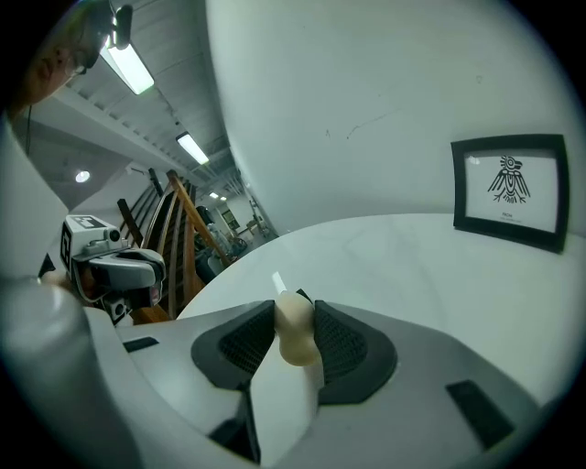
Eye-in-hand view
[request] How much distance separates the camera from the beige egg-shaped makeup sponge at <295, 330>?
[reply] It's roughly 3.6 in from the lens.
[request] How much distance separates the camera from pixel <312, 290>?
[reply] It's roughly 7.2 in from the lens.
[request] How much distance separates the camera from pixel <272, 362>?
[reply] It's roughly 4.4 in from the lens.
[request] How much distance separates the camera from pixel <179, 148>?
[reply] It's roughly 73.6 in from the lens.
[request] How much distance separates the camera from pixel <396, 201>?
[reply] It's roughly 9.5 in from the lens.
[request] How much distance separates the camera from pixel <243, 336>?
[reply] It's roughly 2.5 in from the lens.
